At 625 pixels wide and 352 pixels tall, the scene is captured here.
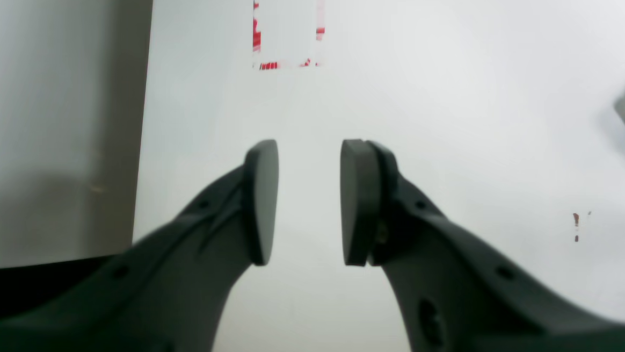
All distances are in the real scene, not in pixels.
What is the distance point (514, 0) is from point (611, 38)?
93mm

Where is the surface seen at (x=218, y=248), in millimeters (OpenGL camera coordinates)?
(-26, -20, -80)

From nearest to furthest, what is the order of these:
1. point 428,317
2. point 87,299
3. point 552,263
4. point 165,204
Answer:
point 87,299, point 428,317, point 552,263, point 165,204

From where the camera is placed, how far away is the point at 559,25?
0.897ft

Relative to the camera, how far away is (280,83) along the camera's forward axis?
13.32 inches

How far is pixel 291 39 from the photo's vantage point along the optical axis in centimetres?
34.5

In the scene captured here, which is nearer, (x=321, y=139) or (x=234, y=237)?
(x=234, y=237)

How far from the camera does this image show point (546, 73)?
26.9 centimetres

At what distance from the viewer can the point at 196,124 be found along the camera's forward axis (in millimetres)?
356

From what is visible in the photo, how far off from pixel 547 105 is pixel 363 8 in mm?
213

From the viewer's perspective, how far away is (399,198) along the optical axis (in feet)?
0.282

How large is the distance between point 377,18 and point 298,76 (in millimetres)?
108

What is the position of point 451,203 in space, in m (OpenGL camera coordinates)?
(0.129, -0.026, -0.267)

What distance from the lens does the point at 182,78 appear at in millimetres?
377

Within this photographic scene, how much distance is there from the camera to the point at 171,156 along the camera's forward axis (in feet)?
1.170

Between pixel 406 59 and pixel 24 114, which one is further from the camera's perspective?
pixel 24 114

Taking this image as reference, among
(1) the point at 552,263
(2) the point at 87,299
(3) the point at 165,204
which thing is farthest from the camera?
(3) the point at 165,204

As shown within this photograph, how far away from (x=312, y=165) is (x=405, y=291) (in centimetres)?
23.0

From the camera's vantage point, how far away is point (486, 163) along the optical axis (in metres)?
0.267

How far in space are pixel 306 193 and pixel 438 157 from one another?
0.135m

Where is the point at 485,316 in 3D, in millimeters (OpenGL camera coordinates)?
(33, -27, -55)

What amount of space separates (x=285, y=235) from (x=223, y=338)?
0.394 ft

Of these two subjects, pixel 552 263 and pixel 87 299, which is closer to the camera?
pixel 87 299
